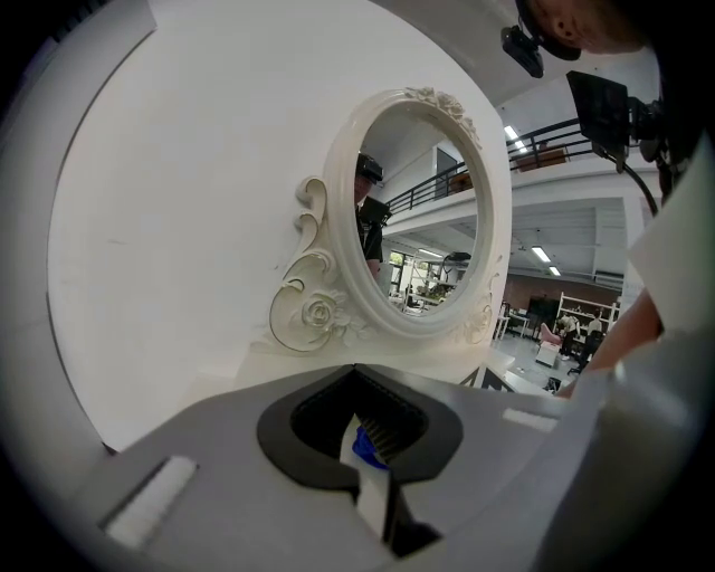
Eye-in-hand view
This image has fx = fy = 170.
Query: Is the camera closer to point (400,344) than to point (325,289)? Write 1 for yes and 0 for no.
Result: 0
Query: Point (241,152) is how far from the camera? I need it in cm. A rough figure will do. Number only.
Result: 24
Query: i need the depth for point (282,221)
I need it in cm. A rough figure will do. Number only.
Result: 29
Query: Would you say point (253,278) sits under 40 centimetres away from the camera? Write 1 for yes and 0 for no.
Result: 1
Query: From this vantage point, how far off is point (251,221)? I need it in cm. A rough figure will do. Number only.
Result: 27
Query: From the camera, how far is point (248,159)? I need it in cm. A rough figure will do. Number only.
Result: 25
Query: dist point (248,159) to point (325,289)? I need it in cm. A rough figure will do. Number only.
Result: 29
